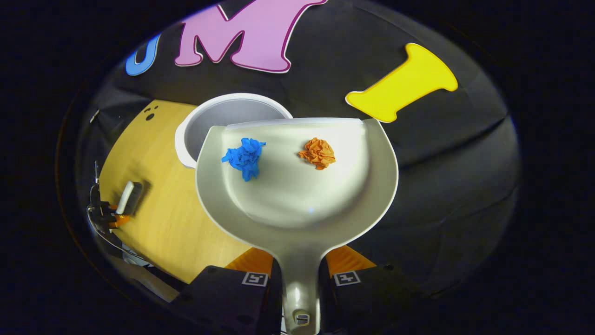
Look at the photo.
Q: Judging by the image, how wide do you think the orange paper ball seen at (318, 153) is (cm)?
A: 3.7 centimetres
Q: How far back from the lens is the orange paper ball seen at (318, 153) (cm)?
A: 16.2 centimetres
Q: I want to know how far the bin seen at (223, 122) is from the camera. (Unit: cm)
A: 31.9 centimetres
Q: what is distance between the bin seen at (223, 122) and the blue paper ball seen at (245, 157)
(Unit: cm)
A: 23.2 centimetres
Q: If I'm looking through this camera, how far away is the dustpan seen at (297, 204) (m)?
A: 0.154 metres
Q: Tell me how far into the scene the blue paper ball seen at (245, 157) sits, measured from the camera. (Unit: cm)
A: 16.4 centimetres
